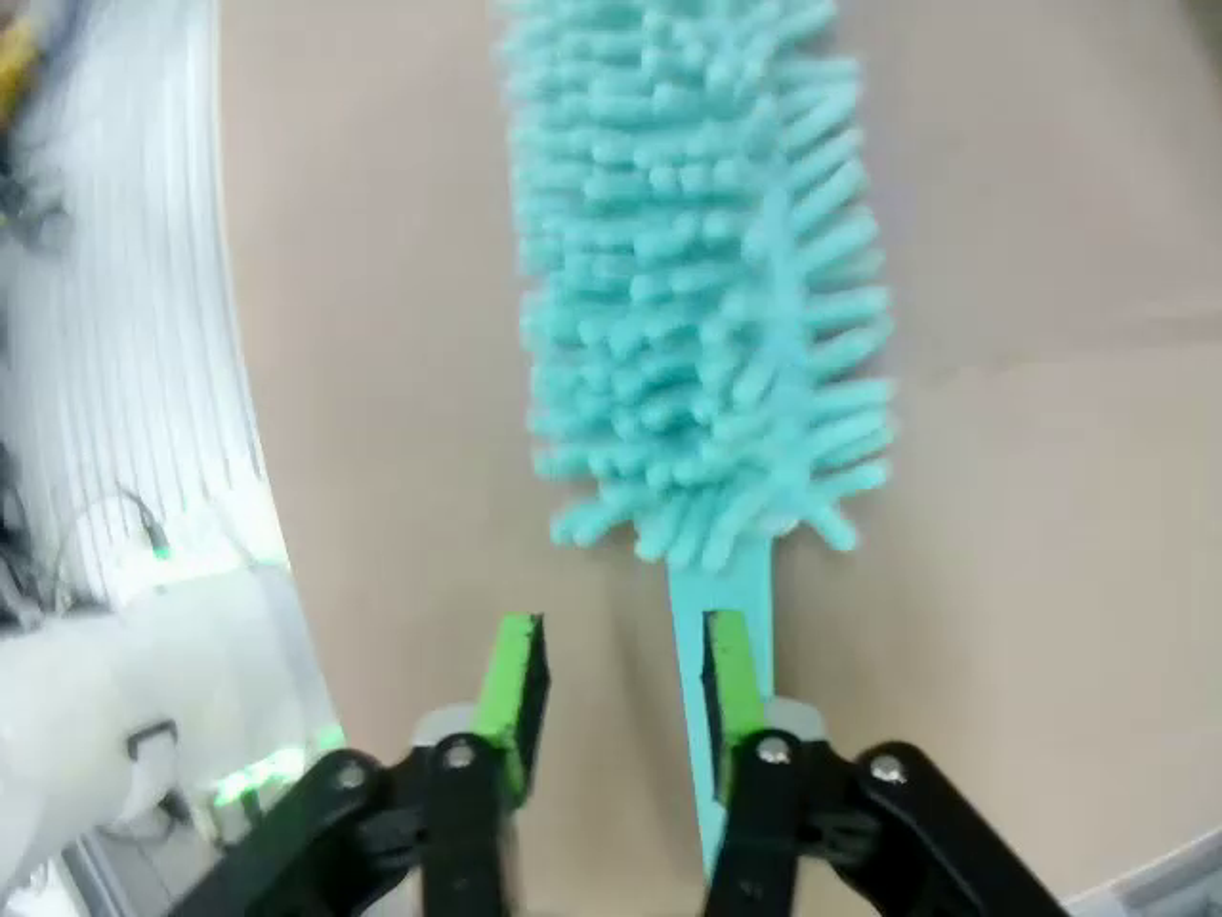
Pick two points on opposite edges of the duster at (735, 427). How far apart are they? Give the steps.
Actual span ≈ 12.6 cm
Endpoints: (531, 444), (892, 414)
Span in pixels = sqrt((892 - 531)^2 + (444 - 414)^2) = 362 px
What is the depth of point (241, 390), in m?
0.449
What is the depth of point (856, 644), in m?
0.222
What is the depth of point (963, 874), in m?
0.069
